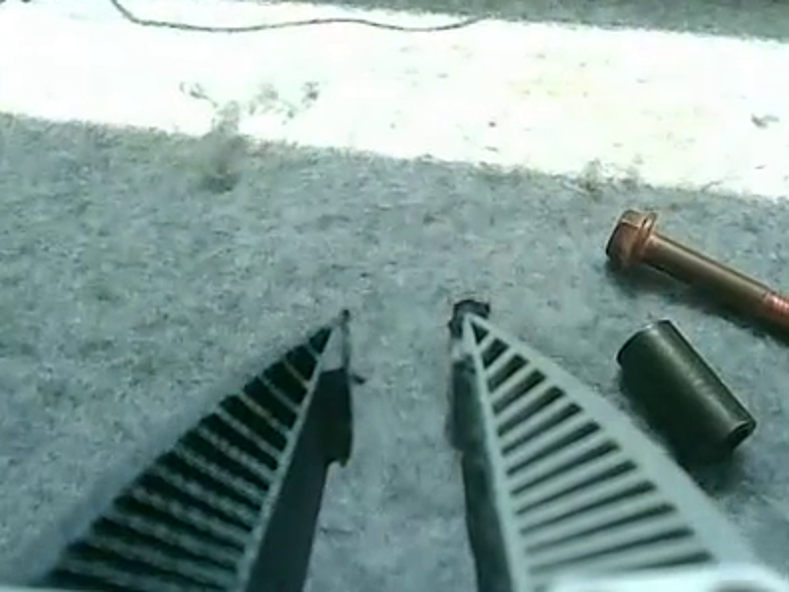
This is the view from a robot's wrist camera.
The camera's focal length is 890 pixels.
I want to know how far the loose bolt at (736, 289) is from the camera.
25.8 cm
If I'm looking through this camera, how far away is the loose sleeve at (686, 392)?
22.8 cm
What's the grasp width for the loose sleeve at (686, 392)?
2.1 cm
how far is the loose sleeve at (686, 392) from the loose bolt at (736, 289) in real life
4.5 cm
